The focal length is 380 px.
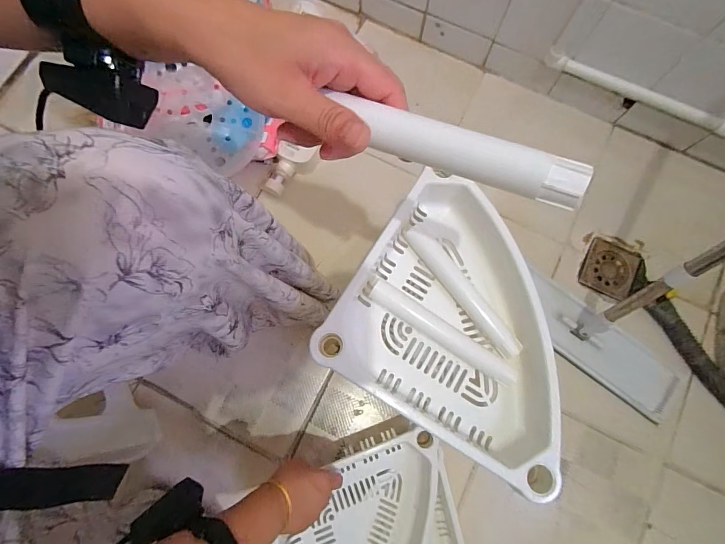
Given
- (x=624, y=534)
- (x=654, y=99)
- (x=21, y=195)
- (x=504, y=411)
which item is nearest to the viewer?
(x=21, y=195)

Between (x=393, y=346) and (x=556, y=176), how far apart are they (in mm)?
298

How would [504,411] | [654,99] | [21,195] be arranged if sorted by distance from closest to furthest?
[21,195], [504,411], [654,99]

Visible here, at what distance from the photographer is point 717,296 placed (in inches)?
30.99

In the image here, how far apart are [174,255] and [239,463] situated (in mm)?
567

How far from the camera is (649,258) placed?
2.594 ft

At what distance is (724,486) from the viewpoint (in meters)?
0.693

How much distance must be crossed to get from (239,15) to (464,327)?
1.238 ft

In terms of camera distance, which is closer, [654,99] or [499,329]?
[499,329]

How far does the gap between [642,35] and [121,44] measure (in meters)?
0.799

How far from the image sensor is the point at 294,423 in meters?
0.690

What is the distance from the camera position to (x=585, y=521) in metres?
0.667

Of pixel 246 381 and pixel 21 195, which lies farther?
pixel 246 381

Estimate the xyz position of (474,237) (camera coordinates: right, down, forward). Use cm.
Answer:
(13.8, -4.3, 47.3)

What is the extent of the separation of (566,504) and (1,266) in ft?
2.737

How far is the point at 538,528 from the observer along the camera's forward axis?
674 mm

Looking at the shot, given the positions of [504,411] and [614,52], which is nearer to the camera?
[504,411]

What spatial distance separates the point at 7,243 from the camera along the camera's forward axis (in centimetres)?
20.8

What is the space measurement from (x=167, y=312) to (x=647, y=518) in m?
0.850

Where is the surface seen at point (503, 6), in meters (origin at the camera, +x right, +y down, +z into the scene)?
(0.268, -0.505, 0.728)

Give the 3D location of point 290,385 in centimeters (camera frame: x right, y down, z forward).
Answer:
(-13.3, 20.8, 70.4)

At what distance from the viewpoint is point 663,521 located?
2.192 feet

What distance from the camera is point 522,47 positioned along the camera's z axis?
78.1 centimetres
